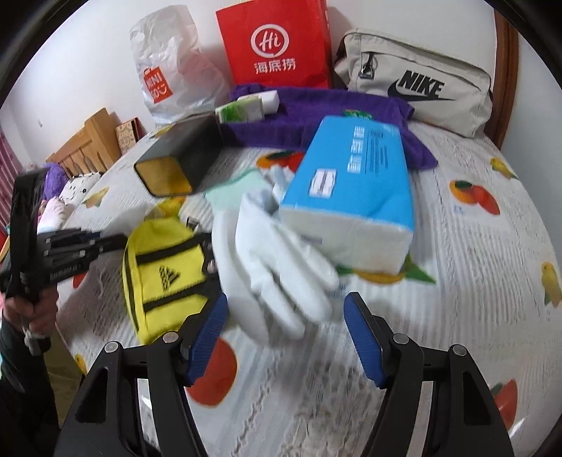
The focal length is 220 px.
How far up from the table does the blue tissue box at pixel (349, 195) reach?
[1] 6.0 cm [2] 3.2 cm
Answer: [1]
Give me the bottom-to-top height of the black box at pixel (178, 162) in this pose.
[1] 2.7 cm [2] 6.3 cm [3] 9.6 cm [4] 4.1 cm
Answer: [2]
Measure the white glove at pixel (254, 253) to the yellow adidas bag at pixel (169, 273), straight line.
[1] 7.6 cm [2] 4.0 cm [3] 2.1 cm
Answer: [1]
